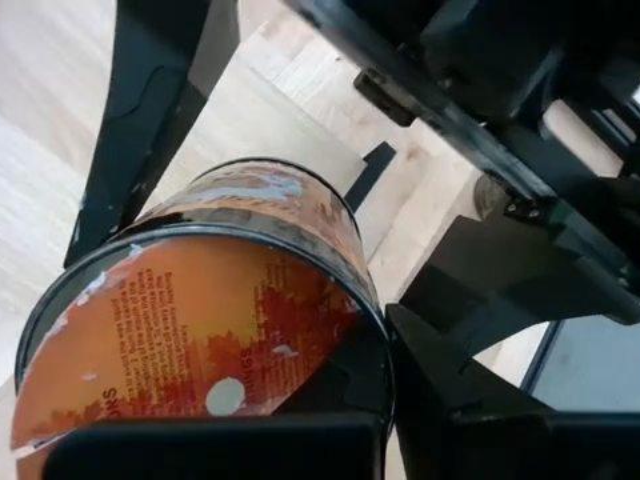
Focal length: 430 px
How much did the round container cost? The photo can't tell us that.
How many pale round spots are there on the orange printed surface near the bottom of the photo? There is one pale round spot.
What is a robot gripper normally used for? It is normally used for grasping and holding objects.
Determine whether the orange label at pixel (196,332) is positioned at a distance of less than 0.07 meters from the camera. no
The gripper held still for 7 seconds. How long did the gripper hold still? 7 seconds.
